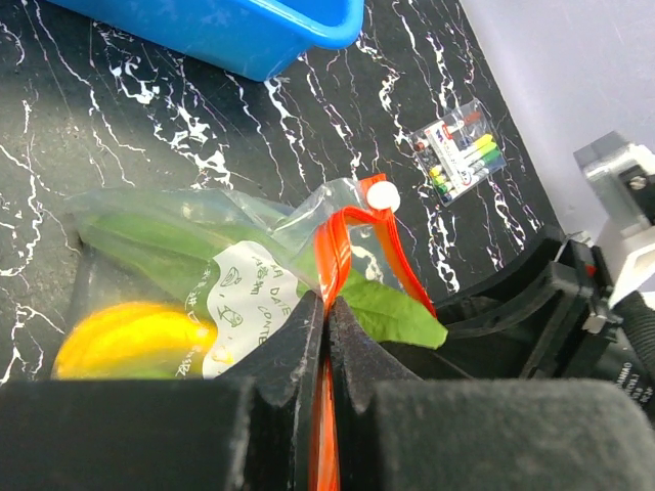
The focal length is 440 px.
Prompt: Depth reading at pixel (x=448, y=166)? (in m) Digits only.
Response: 0.564

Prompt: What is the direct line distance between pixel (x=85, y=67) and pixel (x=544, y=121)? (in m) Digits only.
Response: 0.632

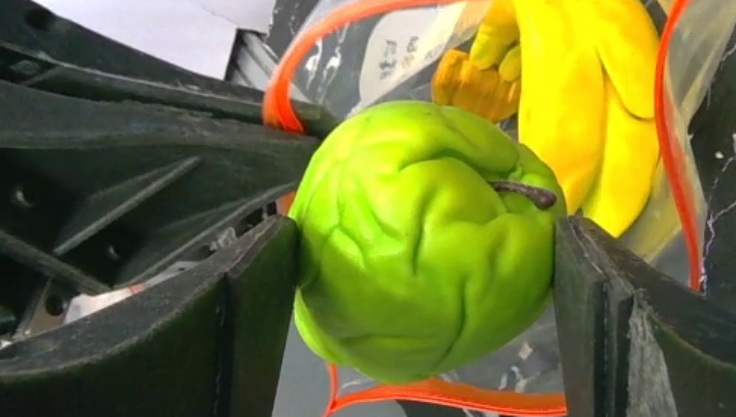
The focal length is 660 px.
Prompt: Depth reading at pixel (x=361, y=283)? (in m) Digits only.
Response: 0.135

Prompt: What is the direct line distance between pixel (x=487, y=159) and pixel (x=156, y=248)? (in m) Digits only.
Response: 0.108

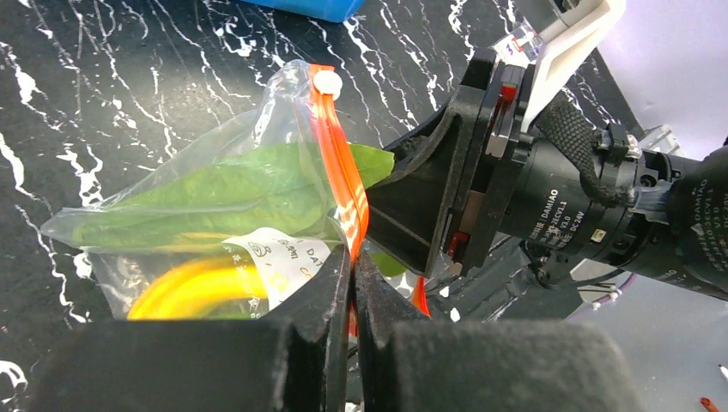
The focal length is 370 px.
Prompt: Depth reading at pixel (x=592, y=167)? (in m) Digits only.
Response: 0.154

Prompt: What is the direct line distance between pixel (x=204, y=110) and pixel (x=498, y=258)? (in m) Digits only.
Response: 0.372

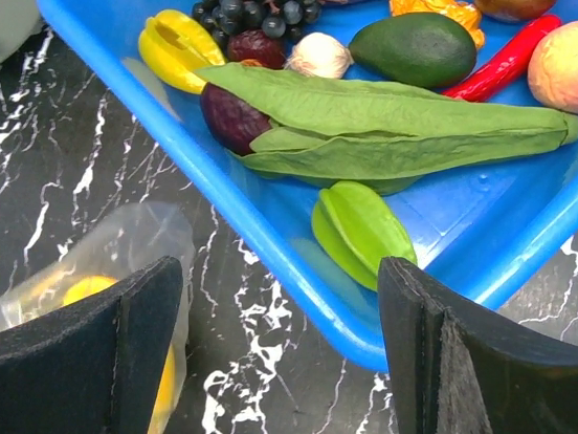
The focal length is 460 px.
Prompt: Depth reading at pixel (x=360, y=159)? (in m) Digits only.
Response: 0.328

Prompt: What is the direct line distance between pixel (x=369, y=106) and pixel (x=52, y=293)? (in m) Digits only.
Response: 0.335

